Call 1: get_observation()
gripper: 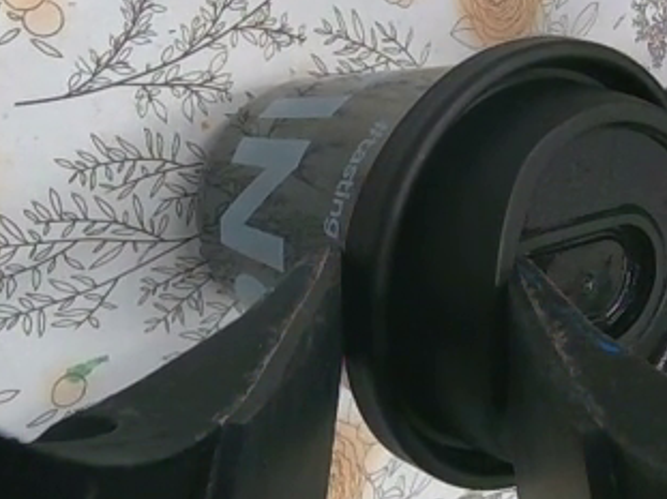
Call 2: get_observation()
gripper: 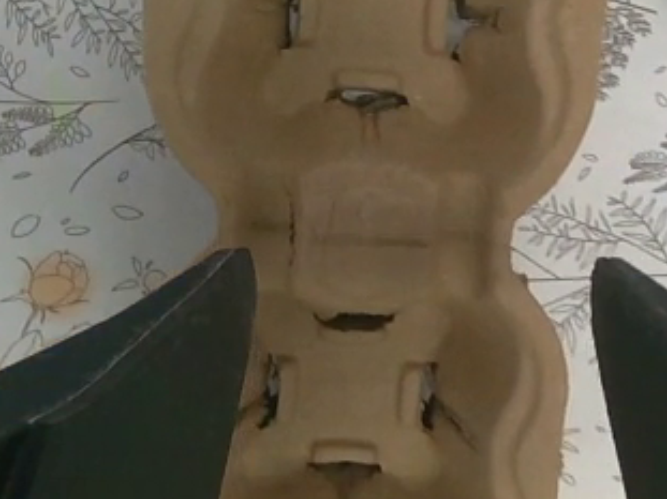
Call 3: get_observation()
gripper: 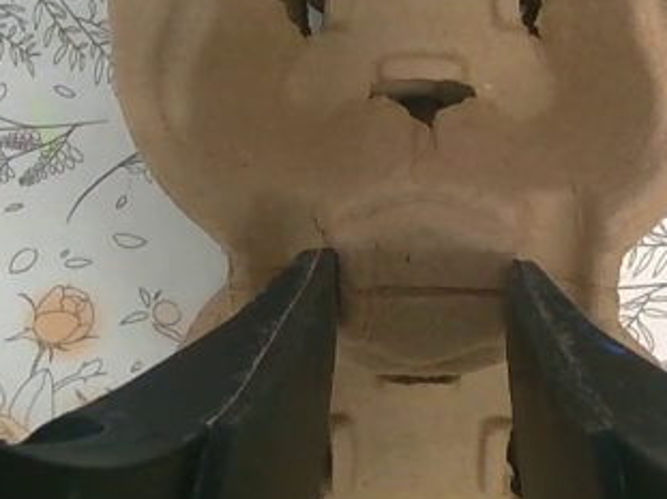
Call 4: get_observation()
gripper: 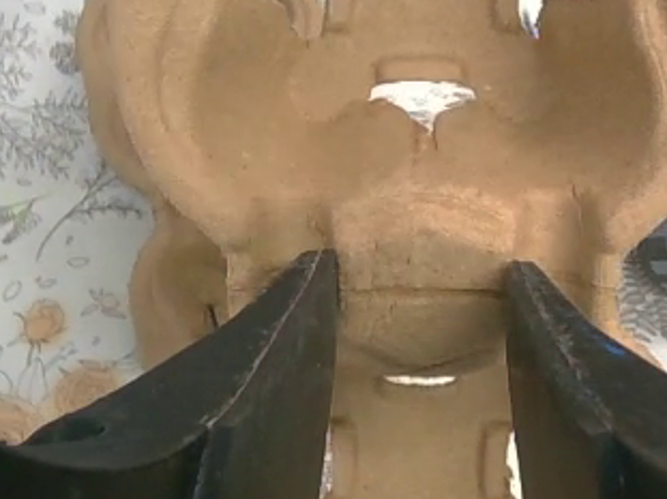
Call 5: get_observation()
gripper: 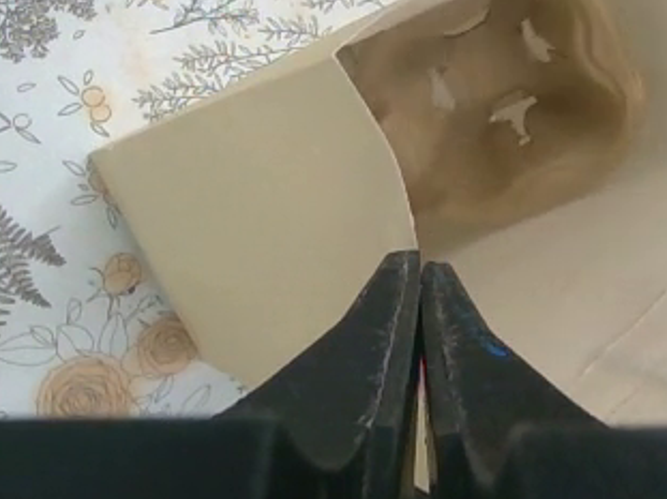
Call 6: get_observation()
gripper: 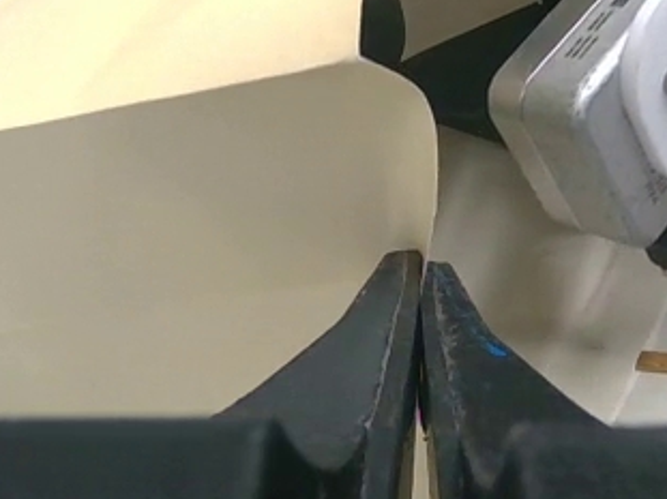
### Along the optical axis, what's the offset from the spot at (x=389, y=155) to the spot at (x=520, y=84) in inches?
0.9

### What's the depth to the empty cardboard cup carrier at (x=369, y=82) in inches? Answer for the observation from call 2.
9.1

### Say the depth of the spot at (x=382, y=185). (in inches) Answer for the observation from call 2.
7.9

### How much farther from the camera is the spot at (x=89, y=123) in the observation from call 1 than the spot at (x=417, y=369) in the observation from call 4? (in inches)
1.8

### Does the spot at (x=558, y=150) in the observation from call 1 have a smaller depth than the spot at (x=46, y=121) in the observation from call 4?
Yes.

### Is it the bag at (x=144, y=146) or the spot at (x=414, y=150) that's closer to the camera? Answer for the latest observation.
spot at (x=414, y=150)

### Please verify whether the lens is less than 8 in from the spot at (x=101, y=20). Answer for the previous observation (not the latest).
No.

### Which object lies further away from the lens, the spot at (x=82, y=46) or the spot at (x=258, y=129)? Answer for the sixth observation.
spot at (x=82, y=46)

